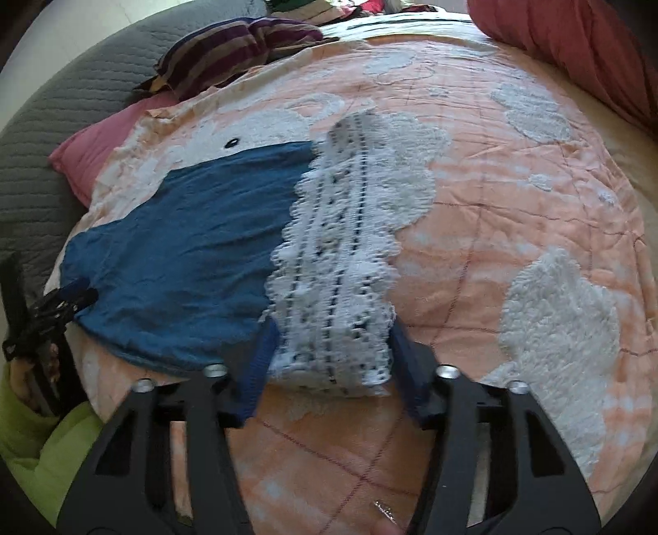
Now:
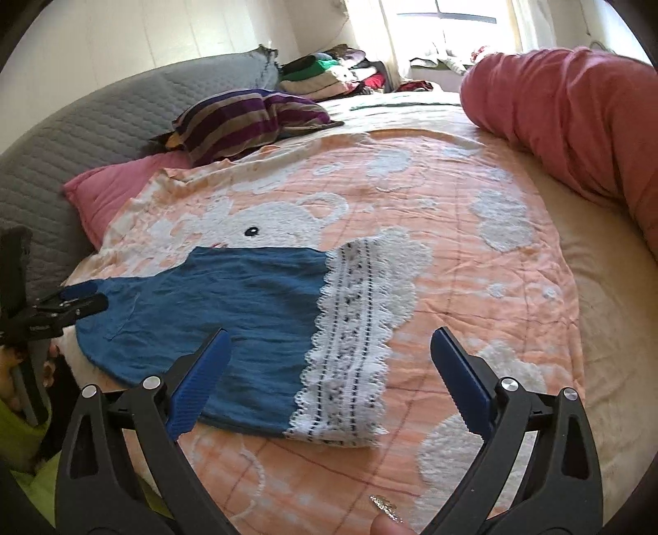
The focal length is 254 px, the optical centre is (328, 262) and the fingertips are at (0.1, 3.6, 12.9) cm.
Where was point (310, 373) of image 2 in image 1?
[278, 280]
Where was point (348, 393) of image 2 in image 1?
[323, 311]
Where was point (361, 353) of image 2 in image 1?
[348, 247]
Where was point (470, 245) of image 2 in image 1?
[497, 131]
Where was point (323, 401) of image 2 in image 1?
[291, 323]
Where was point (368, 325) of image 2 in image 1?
[360, 206]
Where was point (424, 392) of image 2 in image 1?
[451, 330]
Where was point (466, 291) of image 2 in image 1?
[502, 178]
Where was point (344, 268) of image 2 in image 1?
[334, 150]
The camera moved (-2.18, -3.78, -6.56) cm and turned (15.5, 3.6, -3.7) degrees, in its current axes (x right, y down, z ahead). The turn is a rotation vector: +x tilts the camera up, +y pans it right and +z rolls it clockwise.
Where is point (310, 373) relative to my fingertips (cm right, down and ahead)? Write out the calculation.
Match in image 1: (278, 280)
Lens distortion: small
Corrected for the turn = (278, 280) rotated by (-15.5, -3.6, 3.7) degrees = (254, 349)
Parallax in x = 254 - 310 = -56 px
Pixels from centre = 254 - 328 = -74 px
Depth = (focal length · move right - pixels from centre · move ahead) / parallax = (254 · (-2.18) - (-74) · (-6.56)) / (-56) = (-553.72 - 485.44) / (-56) = -1039.16 / (-56) = 18.6 cm
Right of the camera ≈ -1.4 cm
Down from the camera ≈ 8.7 cm
From the fingertips = (right, down, depth) - fingertips = (-1.4, 8.7, 18.6) - (0.1, 3.6, 12.9) = (-1.5, 5.1, 5.7) cm
If I closed now, would that point be between the fingertips? no
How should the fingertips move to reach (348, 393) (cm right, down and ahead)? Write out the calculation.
Match in image 1: (323, 311)
Lens distortion: large, but it has little effect on this depth
Corrected for the turn = (323, 311) rotated by (-15.5, -3.6, 3.7) degrees = (300, 387)
Parallax in x = 300 - 348 = -48 px
Pixels from centre = 300 - 328 = -28 px
Depth = (focal length · move right - pixels from centre · move ahead) / parallax = (254 · (-2.18) - (-28) · (-6.56)) / (-48) = (-553.72 - 183.68) / (-48) = -737.4 / (-48) = 15.4 cm
Right of the camera ≈ 1.4 cm
Down from the camera ≈ 8.8 cm
From the fingertips = (right, down, depth) - fingertips = (1.4, 8.8, 15.4) - (0.1, 3.6, 12.9) = (1.3, 5.2, 2.5) cm
If I closed now, would that point be between the fingertips? no
